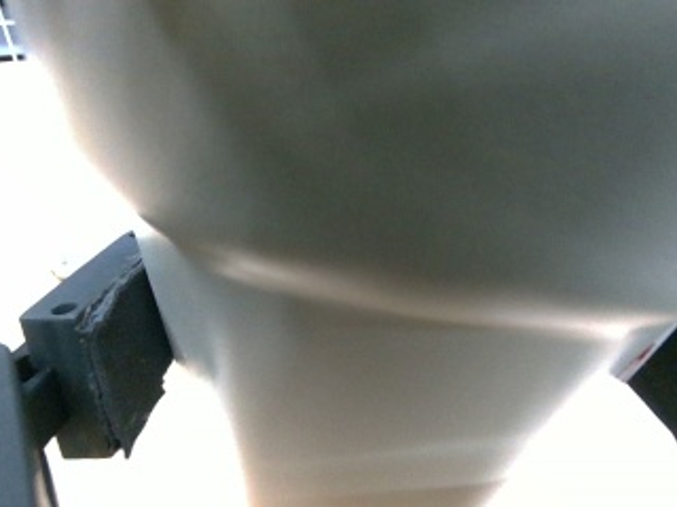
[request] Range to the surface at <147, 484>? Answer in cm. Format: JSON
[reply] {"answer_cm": 10.9}
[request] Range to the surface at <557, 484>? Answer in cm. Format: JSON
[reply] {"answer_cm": 12.2}
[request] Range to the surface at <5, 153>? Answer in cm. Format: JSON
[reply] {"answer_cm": 26.0}
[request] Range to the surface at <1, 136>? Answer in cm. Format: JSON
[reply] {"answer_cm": 27.4}
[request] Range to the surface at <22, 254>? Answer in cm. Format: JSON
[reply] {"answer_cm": 19.4}
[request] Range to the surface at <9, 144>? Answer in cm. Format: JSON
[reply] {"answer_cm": 26.7}
